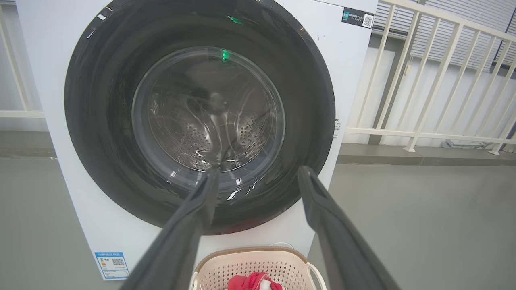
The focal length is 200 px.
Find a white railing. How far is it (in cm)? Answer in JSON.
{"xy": [441, 14], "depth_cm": 120.9}
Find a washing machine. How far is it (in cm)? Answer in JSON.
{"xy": [190, 85], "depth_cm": 38.8}
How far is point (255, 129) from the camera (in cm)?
44.4
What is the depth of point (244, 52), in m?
0.348
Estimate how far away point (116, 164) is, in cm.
36.6
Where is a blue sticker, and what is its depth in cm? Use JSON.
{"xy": [110, 259], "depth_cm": 48.1}
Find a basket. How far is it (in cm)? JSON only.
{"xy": [278, 261], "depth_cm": 53.4}
